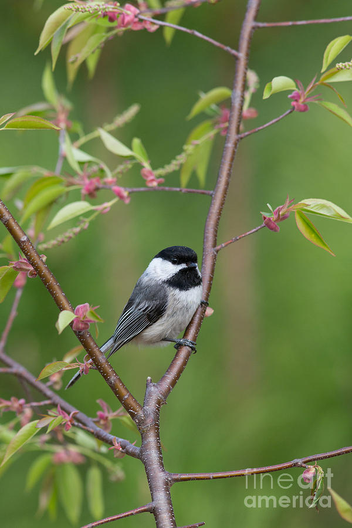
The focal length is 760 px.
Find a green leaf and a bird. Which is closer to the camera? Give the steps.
Green leaf: pixel (197, 153), depth: about 48.9 cm
Bird: pixel (159, 303), depth: about 56.2 cm
Compare the depths: 48.9 < 56.2
Answer: green leaf
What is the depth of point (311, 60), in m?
0.656
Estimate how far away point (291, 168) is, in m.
0.639
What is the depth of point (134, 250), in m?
0.660
